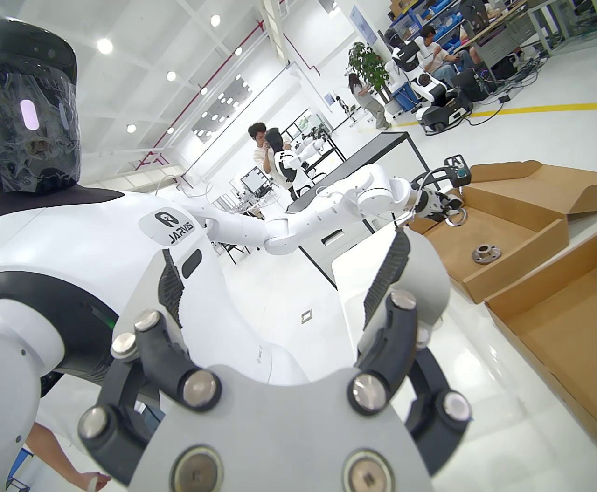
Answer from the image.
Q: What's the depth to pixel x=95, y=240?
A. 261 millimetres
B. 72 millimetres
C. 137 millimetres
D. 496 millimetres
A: A
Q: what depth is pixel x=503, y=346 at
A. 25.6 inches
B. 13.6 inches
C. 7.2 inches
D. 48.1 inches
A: B
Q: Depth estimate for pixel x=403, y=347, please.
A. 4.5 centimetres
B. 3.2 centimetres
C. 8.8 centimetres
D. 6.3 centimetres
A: D
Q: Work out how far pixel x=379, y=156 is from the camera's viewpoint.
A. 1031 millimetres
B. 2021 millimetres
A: A
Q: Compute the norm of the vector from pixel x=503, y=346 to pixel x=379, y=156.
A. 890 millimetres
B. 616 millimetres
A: A
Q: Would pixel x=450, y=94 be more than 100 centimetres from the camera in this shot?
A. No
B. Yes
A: B
